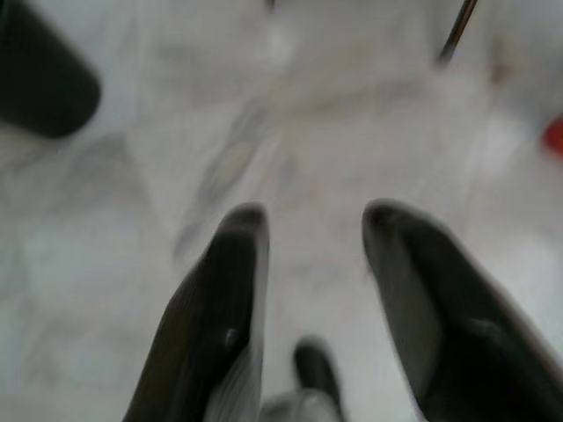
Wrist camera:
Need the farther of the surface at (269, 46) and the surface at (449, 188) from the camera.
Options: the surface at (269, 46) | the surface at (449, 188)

the surface at (269, 46)

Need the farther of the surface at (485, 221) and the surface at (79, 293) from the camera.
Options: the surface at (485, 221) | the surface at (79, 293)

the surface at (79, 293)

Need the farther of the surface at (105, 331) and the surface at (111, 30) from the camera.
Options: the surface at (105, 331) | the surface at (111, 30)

the surface at (111, 30)

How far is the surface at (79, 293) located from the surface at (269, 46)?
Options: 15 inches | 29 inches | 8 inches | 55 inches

29 inches

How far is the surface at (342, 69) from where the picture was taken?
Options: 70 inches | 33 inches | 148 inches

33 inches

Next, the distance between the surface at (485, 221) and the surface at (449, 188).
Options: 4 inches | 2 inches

4 inches

